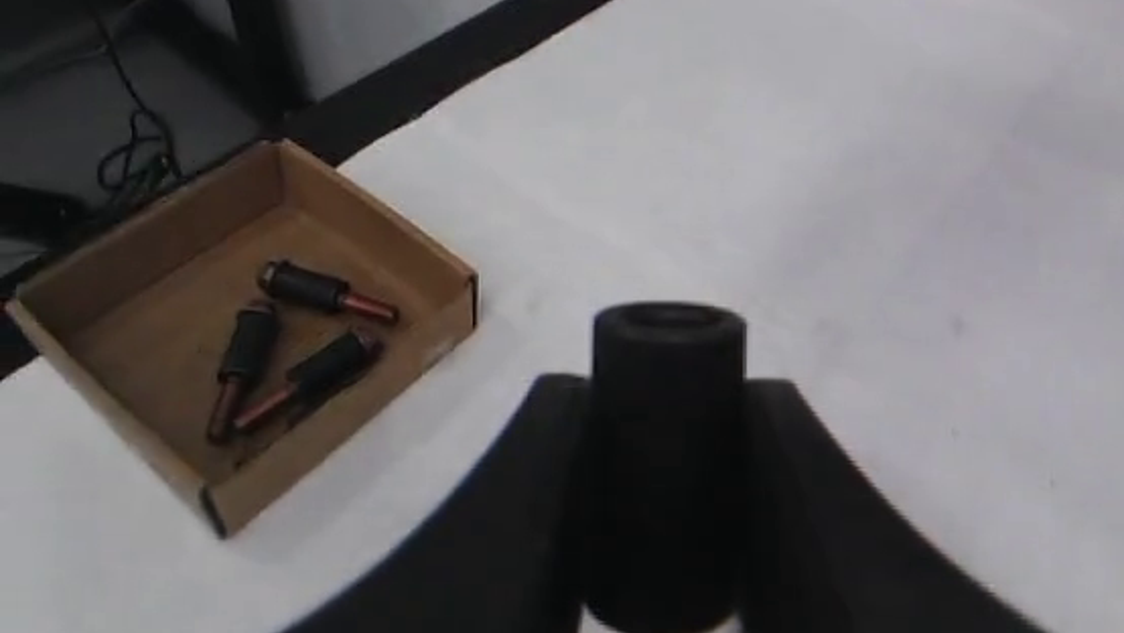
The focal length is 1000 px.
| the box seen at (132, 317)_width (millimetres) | 157 |
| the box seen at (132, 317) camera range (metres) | 0.510 |
